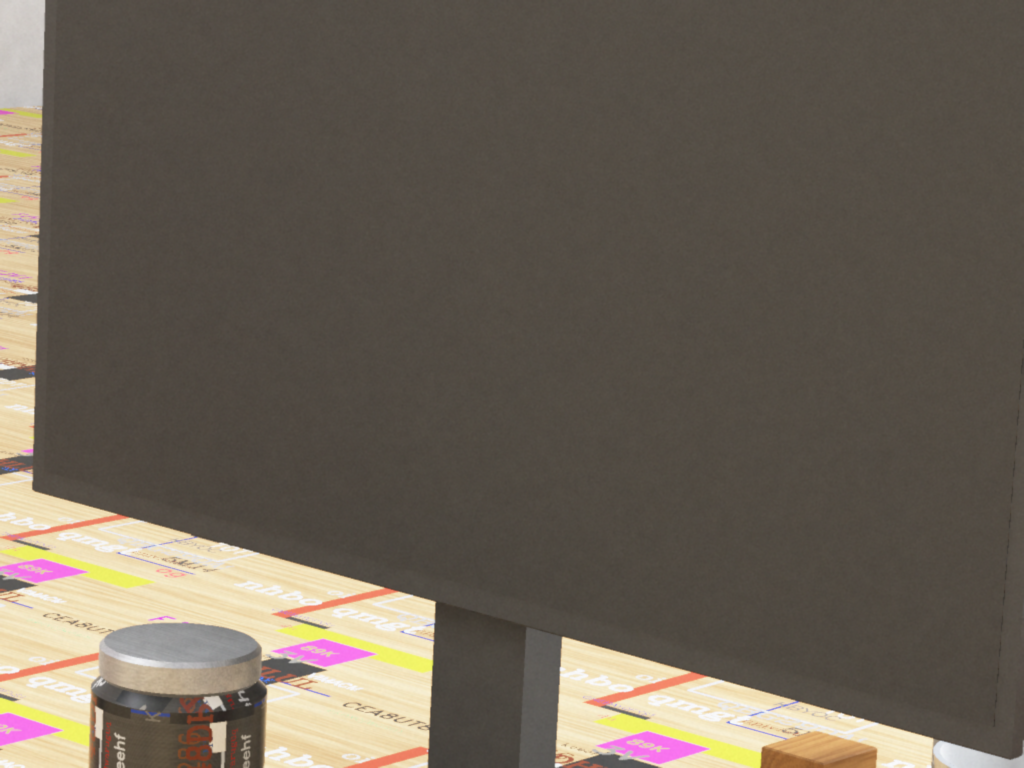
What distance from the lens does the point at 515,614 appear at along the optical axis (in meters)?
1.652

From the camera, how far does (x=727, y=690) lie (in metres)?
2.078

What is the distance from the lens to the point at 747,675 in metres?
1.568

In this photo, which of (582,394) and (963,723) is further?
(582,394)

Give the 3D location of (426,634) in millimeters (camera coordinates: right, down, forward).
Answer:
(-49, 144, 2163)

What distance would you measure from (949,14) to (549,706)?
1.291 feet

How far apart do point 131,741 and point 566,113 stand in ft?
1.057

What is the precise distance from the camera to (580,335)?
5.276 feet

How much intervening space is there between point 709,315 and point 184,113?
322 millimetres

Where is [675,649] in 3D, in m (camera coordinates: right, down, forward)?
(0.069, 0.113, 1.593)

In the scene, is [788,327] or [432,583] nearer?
[788,327]

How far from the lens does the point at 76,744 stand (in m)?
1.915

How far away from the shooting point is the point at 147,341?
5.875 ft

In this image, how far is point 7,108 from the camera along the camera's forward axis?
14.535 feet

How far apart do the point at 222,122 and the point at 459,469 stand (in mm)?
208

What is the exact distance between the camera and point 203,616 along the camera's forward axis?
2.178 metres

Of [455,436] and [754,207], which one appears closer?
[754,207]
